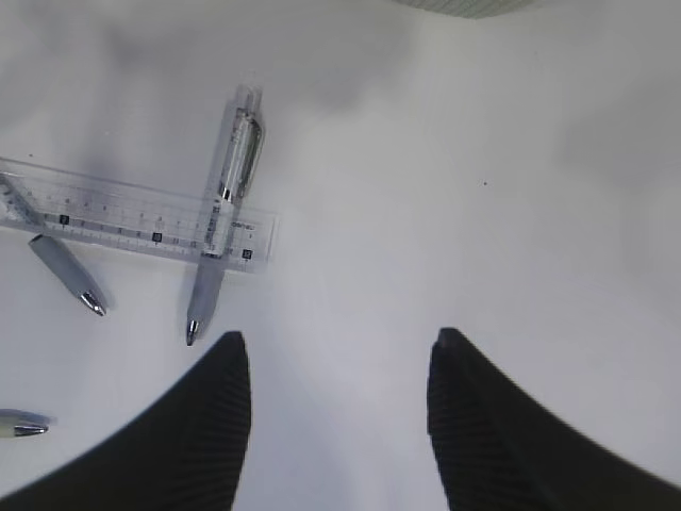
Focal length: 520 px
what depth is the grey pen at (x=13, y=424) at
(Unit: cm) The z-distance from the camera to the grey pen at (x=13, y=424) is 30.1 cm.
